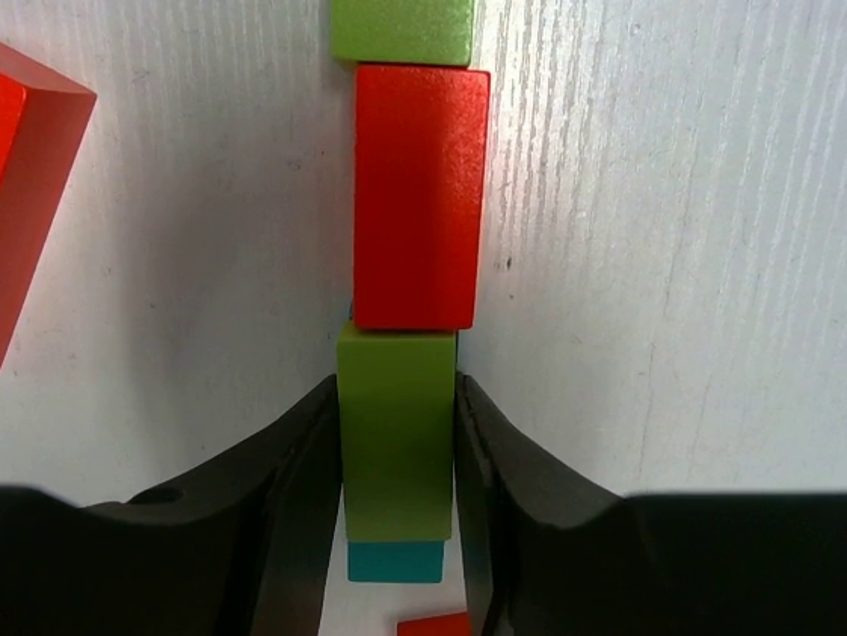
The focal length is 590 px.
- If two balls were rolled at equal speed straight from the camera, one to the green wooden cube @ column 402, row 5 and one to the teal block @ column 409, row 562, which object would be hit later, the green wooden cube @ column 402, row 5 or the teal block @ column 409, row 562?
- The teal block.
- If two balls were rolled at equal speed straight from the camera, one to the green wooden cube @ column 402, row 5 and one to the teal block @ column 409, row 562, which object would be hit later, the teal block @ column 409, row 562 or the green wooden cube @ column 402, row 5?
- The teal block.
